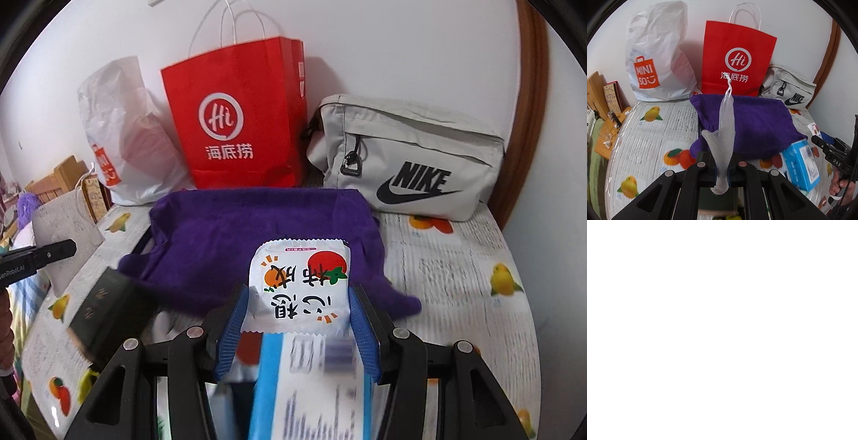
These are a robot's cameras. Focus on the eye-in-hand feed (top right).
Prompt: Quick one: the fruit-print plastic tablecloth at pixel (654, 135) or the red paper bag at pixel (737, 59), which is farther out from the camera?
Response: The red paper bag is the farther one.

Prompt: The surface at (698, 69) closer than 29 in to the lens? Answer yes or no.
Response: yes

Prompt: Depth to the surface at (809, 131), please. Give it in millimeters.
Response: The depth is 363 mm.

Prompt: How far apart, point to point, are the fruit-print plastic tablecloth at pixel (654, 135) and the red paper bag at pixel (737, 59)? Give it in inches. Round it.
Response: Straight line: 13 in.

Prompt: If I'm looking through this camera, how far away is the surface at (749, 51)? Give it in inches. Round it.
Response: Its depth is about 11 in.

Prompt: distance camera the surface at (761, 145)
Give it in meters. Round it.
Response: The camera is 0.28 m from the surface at (761, 145).

